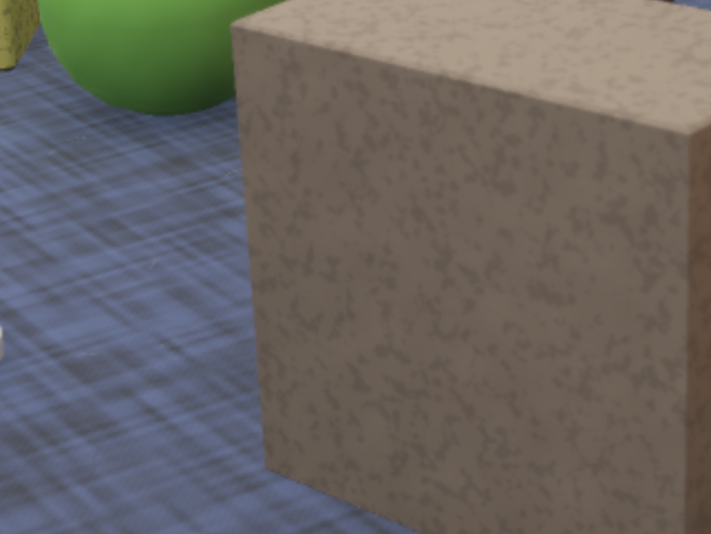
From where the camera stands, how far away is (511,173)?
38.6cm

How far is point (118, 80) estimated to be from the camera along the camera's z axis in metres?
0.627

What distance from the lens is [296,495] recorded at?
45.1 cm

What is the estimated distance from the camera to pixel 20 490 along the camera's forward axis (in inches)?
18.02

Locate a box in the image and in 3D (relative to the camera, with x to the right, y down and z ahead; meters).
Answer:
(555, 274), at (0.034, 0.001, 0.387)

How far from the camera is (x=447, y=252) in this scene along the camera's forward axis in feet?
1.322

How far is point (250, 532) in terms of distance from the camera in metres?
0.438

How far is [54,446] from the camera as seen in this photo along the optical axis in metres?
0.474
